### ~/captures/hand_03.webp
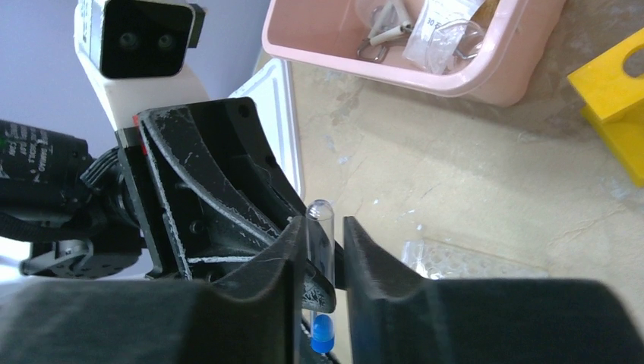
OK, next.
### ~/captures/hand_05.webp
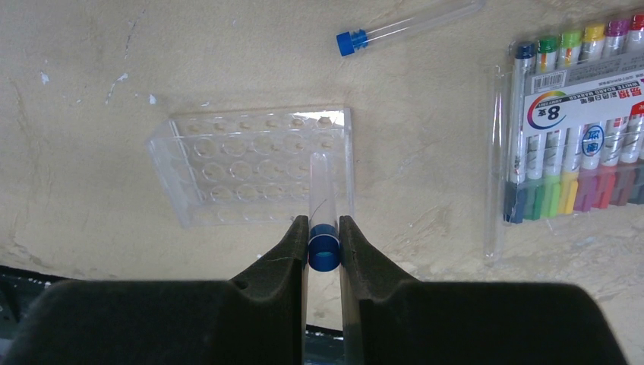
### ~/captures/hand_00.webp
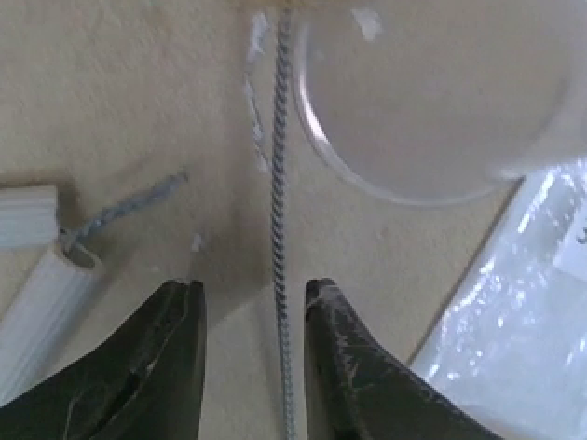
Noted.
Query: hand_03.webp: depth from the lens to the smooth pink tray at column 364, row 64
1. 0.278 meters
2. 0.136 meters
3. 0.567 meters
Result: 1
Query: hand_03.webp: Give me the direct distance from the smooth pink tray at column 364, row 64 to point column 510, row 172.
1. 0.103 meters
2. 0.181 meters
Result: 2
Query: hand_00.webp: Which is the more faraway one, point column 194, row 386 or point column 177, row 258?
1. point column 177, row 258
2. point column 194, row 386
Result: 1
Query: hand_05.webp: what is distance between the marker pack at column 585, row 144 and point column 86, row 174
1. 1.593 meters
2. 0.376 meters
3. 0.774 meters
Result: 2
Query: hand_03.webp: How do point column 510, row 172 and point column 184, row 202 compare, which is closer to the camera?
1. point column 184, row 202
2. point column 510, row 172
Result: 1
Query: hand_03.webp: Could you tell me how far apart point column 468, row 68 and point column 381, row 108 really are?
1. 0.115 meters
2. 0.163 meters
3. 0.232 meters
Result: 3
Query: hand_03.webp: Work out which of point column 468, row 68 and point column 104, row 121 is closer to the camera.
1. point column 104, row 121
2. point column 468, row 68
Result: 2
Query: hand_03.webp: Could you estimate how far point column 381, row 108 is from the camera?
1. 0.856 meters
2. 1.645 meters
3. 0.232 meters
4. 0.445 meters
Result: 4
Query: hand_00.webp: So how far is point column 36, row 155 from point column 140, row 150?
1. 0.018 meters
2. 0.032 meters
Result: 1
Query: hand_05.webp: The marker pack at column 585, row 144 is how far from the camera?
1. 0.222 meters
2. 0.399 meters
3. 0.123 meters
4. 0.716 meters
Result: 1
